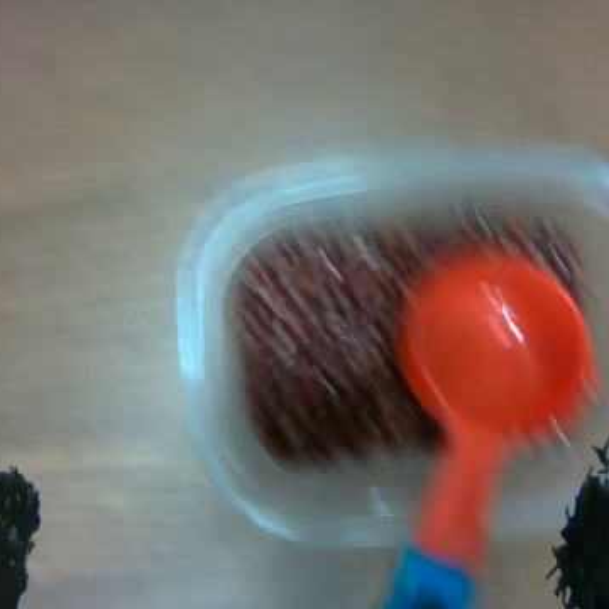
distance left right from fingers to the scoop near column 491, row 340 (mm)? Tell me briefly.
Probably 61 millimetres right.
gripper pushed 39 millimetres where it points... still short of the scoop near column 491, row 340? (yes/no)
Yes.
